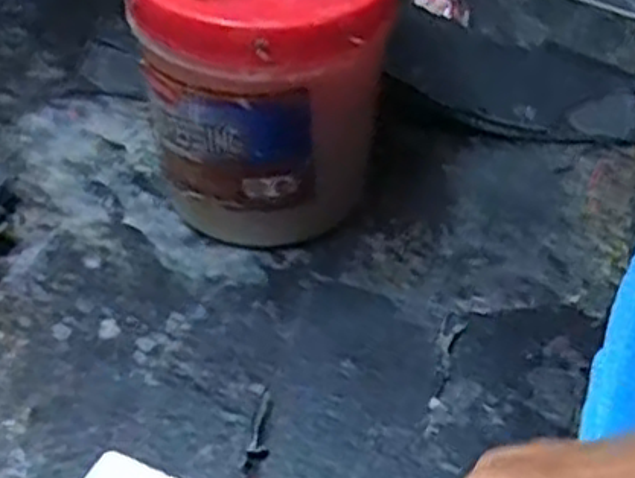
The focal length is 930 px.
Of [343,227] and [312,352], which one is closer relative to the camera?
[312,352]

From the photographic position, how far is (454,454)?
0.390 m

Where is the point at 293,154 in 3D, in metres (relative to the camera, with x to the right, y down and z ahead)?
(-0.011, -0.039, 0.426)

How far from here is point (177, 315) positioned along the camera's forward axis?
0.443 metres

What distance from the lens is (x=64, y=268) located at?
0.464 metres

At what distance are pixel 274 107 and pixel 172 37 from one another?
2.07 inches

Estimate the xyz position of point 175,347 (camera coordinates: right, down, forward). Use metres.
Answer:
(-0.063, 0.049, 0.430)

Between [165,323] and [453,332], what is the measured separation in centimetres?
13.3

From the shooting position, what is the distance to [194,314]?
44.3 cm

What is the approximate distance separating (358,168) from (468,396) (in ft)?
0.431

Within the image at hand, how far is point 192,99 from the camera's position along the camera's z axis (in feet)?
1.342

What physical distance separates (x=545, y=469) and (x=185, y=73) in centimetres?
23.2

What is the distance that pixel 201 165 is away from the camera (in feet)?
1.437

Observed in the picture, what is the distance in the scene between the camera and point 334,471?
1.269 feet

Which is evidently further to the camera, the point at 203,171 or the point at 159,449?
the point at 203,171

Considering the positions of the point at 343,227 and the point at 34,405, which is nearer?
the point at 34,405

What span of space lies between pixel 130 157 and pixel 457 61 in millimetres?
199

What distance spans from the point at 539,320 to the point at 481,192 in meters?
0.097

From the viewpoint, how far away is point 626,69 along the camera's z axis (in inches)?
23.42

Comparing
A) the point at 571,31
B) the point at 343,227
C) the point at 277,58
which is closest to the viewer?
the point at 277,58

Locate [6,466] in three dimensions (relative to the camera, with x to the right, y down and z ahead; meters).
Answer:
(-0.122, 0.090, 0.387)

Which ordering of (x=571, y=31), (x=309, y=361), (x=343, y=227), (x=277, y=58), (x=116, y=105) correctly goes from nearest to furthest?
(x=277, y=58) < (x=309, y=361) < (x=343, y=227) < (x=116, y=105) < (x=571, y=31)

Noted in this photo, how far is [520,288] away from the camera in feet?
1.485
